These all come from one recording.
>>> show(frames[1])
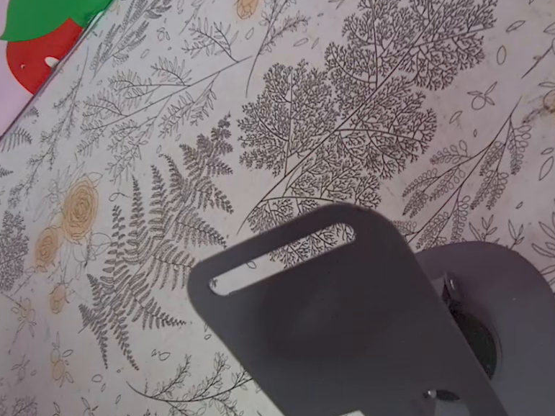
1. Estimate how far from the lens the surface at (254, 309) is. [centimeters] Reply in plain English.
Looks like 12.0 cm.
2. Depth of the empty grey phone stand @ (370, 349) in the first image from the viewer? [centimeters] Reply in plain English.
Roughly 11.4 cm.
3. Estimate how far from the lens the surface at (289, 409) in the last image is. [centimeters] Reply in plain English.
Around 13.4 cm.
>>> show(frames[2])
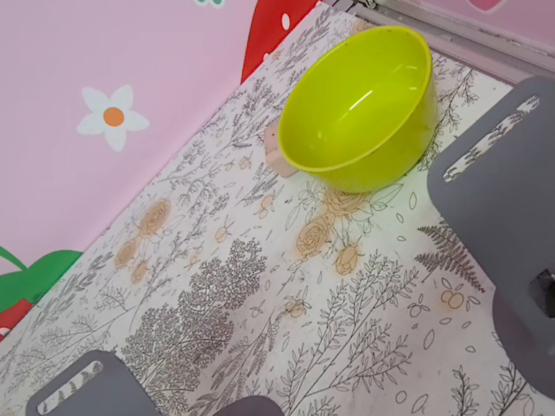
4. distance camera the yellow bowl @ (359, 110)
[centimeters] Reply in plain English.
Somewhere near 35.8 cm.
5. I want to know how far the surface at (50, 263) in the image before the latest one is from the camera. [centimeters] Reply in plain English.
That's 37.5 cm.
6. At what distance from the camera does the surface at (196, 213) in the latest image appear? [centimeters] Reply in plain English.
Its depth is about 45.6 cm.
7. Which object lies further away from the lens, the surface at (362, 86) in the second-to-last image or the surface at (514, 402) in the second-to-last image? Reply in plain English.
The surface at (362, 86) in the second-to-last image is further away.
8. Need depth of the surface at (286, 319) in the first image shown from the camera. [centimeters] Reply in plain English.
That's 11.8 cm.
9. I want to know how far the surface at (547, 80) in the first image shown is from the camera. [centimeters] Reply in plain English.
17.6 cm or so.
